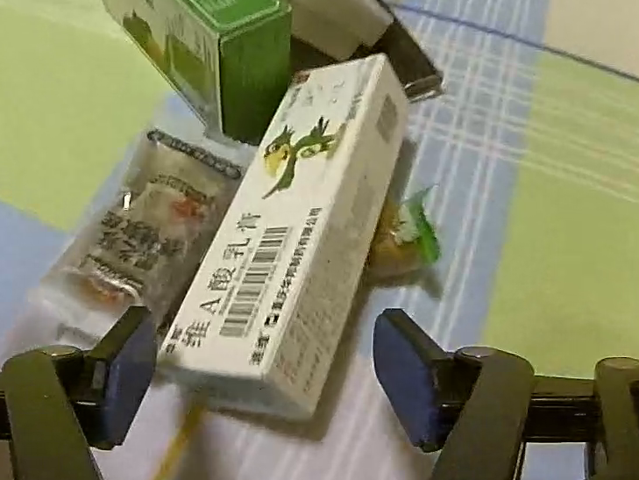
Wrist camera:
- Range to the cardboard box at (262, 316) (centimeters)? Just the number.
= 16.8
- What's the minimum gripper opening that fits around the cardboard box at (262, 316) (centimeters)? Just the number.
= 4.4
